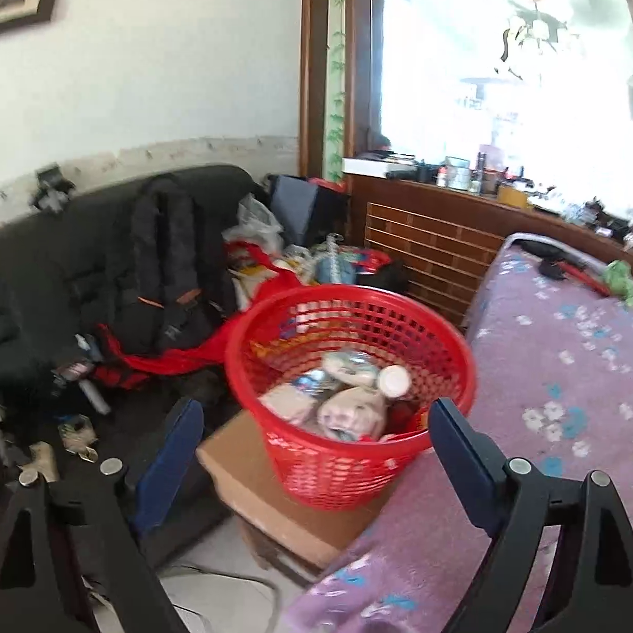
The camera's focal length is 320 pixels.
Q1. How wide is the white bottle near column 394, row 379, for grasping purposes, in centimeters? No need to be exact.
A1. 3 centimeters

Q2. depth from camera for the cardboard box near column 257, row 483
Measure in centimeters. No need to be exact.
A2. 33 centimeters

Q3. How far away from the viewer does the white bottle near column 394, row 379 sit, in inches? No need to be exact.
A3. 11 inches

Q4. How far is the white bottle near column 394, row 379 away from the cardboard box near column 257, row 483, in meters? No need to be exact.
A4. 0.20 meters

